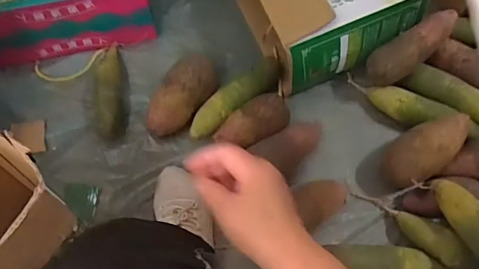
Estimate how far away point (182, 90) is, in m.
0.73
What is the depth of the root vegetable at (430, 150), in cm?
72.1
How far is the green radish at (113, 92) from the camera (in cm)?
79.4
